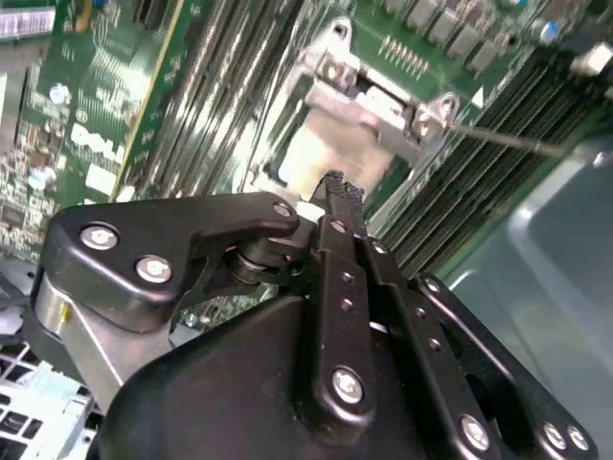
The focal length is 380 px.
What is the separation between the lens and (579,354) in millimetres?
133

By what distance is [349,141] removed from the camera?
166mm

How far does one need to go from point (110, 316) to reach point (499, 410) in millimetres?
89

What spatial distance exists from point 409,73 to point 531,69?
4.9 centimetres

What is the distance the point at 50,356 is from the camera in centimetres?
7.9

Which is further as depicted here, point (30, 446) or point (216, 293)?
point (30, 446)

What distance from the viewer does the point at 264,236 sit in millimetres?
105

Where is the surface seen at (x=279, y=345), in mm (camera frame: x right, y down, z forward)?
(-5, 23, 73)

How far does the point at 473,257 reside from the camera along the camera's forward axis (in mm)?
202

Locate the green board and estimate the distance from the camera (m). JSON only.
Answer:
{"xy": [57, 57], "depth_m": 0.158}

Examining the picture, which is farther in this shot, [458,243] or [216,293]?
[458,243]

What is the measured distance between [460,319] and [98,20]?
17.2 cm

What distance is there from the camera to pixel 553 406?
8.8 cm

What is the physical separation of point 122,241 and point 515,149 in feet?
0.556

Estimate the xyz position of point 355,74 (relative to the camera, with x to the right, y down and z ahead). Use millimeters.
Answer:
(21, -63, 154)

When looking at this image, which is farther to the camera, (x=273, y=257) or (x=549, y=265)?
(x=549, y=265)

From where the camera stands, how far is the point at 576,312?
141 millimetres

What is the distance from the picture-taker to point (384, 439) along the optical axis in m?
0.065
